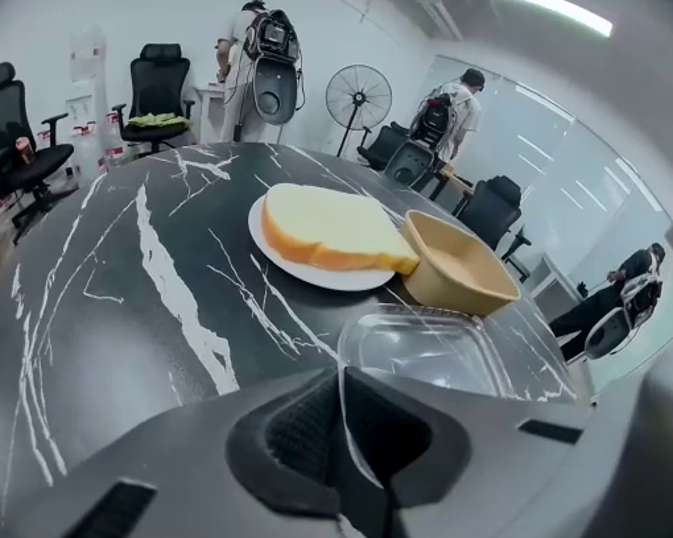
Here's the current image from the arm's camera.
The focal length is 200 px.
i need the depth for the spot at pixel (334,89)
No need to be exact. 1.8 meters
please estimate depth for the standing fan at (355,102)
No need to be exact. 2.0 meters
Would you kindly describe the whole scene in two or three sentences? A gripper reaches over a dark table with white marble-like veins, where a slice of bread sits on a white plate beside a tan container and a clear plastic piece. In the background are office chairs, a standing fan and people wearing backpack-like gear. The room has white walls and glass panels with bright light reflections.
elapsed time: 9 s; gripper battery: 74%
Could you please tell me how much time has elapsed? 9 seconds
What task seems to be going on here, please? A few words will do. Handling a clear plastic lid or container
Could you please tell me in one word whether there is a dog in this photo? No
